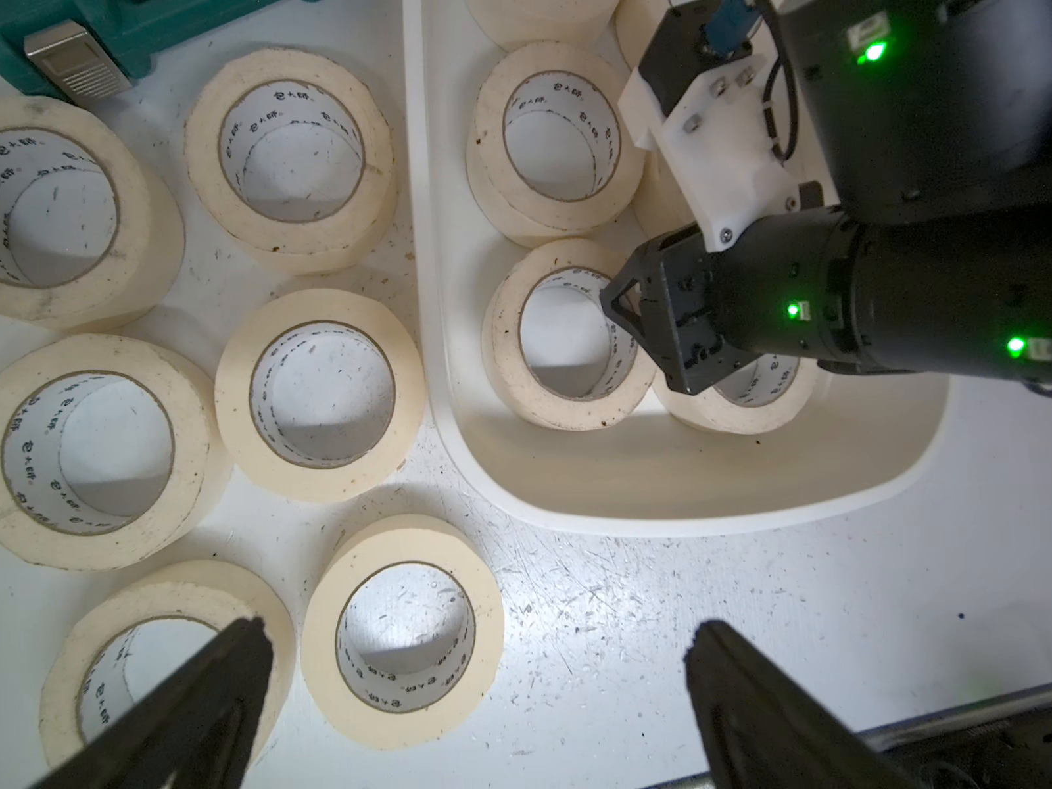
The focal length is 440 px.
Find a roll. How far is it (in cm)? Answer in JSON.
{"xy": [42, 223], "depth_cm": 26.3}
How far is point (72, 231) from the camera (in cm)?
26.5
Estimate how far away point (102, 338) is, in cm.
23.4
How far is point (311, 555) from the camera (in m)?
0.281
